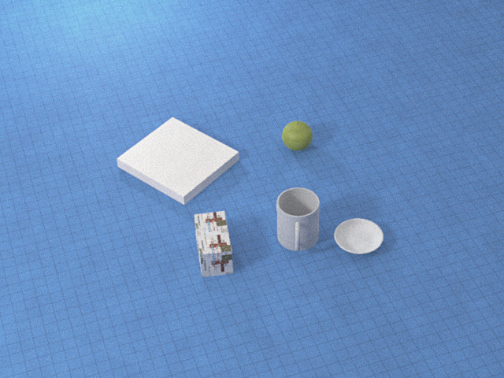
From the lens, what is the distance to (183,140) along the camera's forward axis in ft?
8.291

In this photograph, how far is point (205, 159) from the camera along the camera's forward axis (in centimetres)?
247.5

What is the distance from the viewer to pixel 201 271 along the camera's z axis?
2.251m

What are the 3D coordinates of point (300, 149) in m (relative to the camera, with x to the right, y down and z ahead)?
(0.114, -0.094, 2.502)

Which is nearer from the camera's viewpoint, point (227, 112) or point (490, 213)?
point (490, 213)

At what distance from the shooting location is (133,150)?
2505 millimetres

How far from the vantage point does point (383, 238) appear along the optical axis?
2278mm

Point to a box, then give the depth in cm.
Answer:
(178, 160), 247.6 cm

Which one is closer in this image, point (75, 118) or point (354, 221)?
point (354, 221)

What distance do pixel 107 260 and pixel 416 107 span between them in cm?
87.8

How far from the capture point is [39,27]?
293.6 cm

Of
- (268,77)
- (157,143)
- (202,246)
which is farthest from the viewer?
(268,77)

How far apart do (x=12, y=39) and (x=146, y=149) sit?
0.644 meters

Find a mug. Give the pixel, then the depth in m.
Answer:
(298, 227), 2.216 m

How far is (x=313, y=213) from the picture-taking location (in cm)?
223.0

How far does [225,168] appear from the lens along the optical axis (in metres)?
2.478

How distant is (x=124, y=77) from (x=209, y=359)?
3.130 ft

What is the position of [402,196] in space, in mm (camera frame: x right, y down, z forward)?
(340, 17, 2404)

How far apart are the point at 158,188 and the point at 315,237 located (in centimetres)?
39.6
